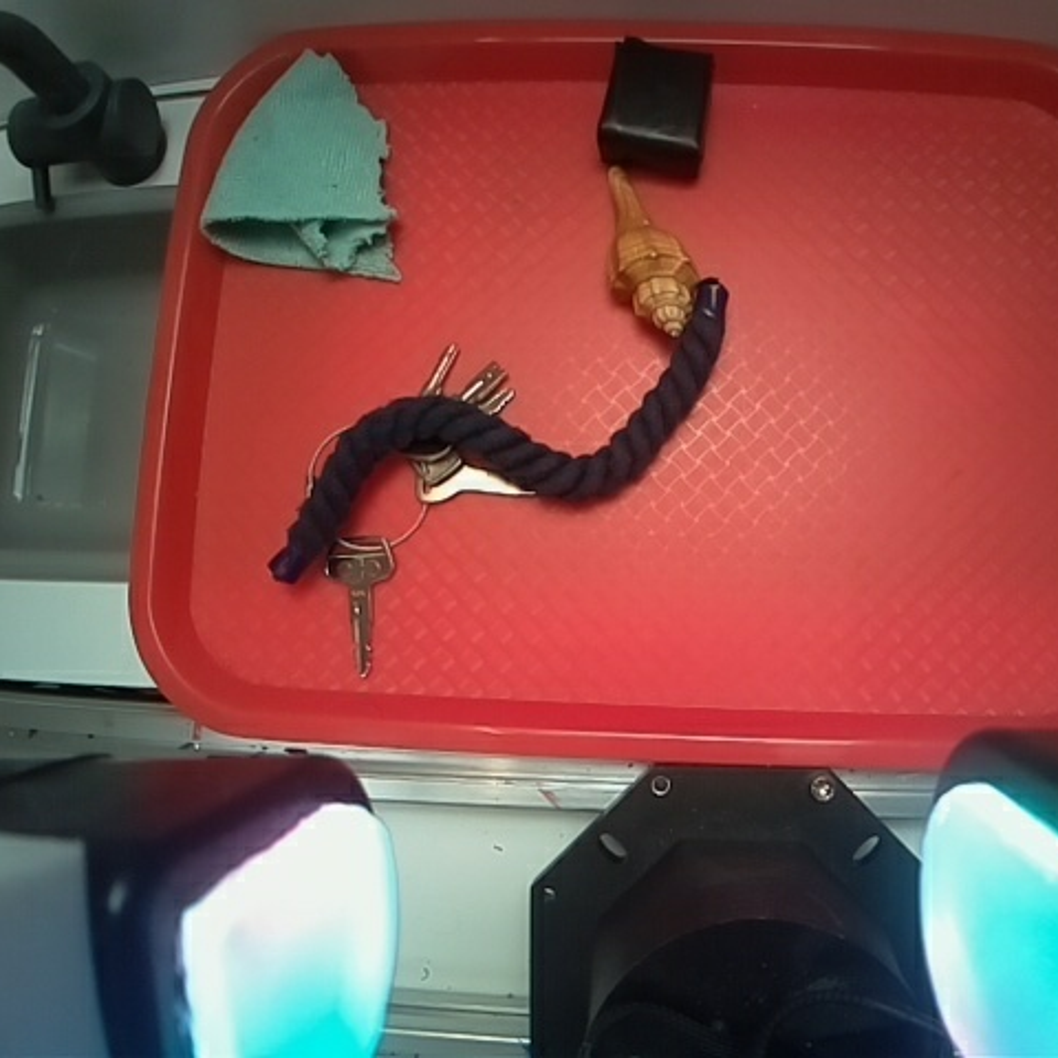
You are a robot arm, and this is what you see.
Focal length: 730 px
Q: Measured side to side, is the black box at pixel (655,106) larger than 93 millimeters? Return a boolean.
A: false
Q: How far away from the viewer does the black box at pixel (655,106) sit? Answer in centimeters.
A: approximately 29.1 centimeters
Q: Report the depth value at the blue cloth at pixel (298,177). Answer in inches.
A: approximately 11.5 inches
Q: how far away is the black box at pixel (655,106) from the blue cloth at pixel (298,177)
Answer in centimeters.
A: approximately 15.1 centimeters
